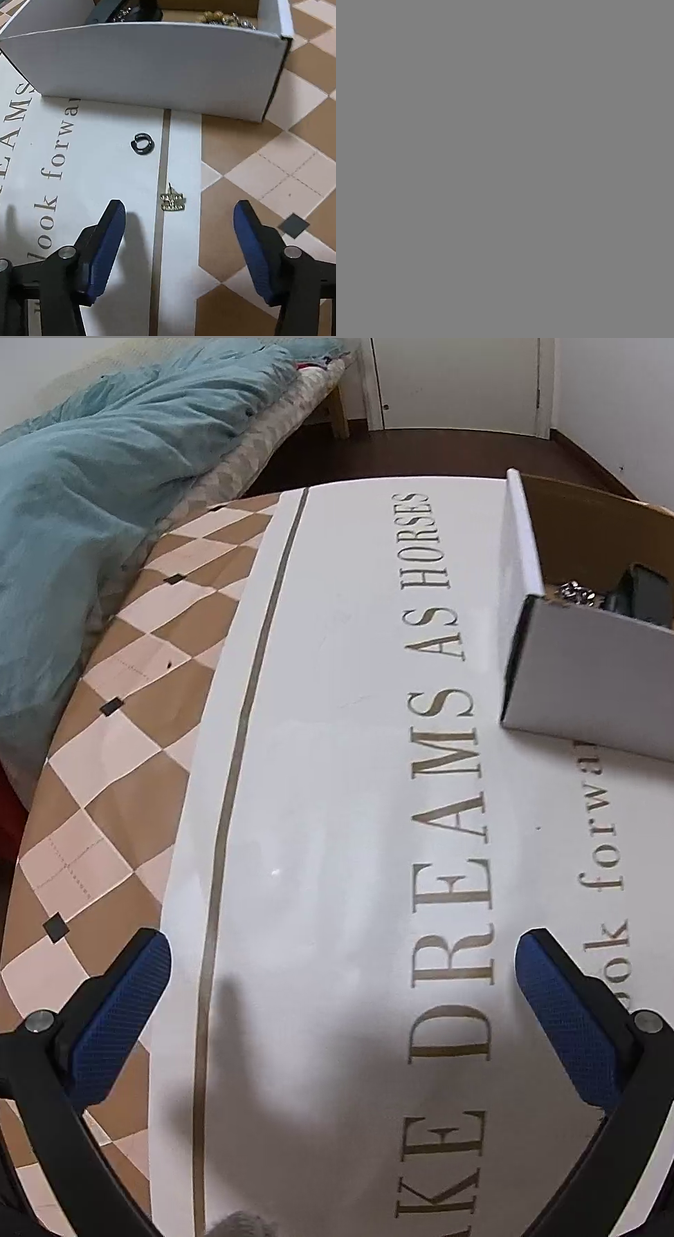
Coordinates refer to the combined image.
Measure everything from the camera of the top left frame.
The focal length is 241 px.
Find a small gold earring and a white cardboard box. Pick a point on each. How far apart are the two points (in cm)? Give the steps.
Small gold earring: pixel (173, 202), depth ≈ 13.1 cm
White cardboard box: pixel (149, 67), depth ≈ 12.1 cm
Offset in the image plane ≈ 7.4 cm
Depth offset = 13.1 - 12.1 = 1.0 cm
Straight-line distance = sqrt(offset in the image plane^2 + depth offset^2) = sqrt(7.4^2 + 1.0^2) = 7.5 cm
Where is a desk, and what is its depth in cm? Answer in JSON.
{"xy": [317, 128], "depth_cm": 14.0}
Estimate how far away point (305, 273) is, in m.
0.062
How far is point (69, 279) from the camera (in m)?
0.064
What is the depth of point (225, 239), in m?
0.119
